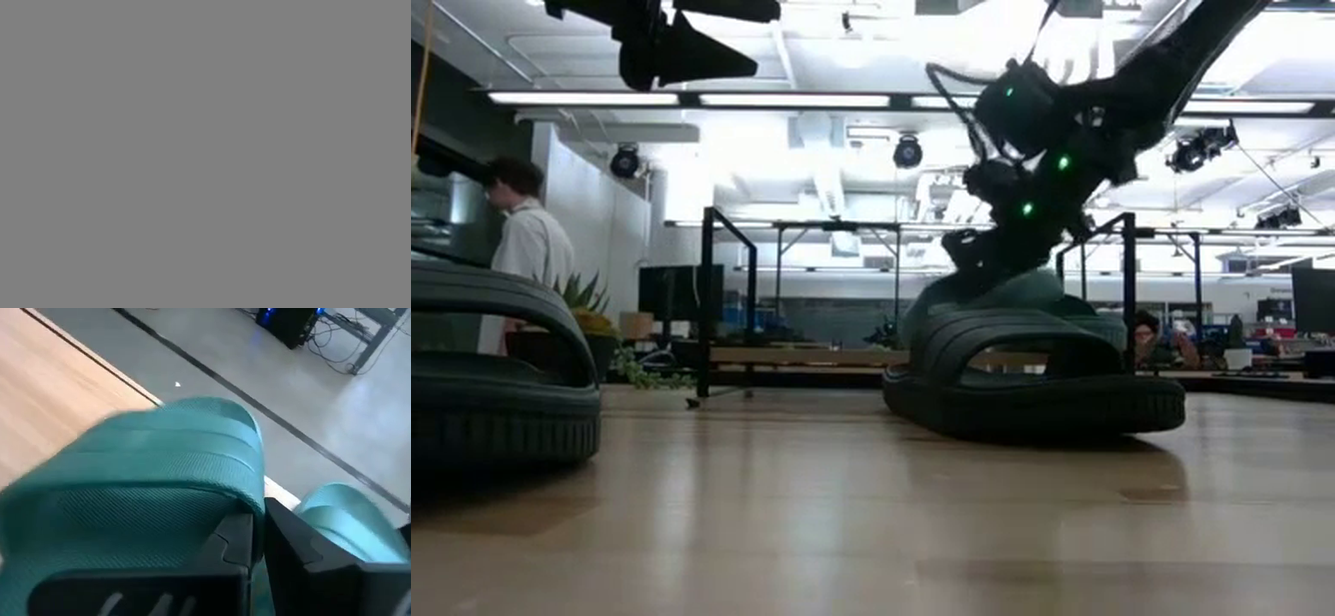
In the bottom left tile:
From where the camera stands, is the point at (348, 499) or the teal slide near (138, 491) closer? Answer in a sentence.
Looking at the point at (348, 499) and the teal slide near (138, 491), the camera sits closer to the teal slide near (138, 491).
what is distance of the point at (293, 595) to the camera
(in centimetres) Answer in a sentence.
The distance from the camera to the point at (293, 595) is 6.2cm.
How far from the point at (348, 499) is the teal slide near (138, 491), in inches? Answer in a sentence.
The Euclidean distance from the teal slide near (138, 491) to the point at (348, 499) measures 5.1in.
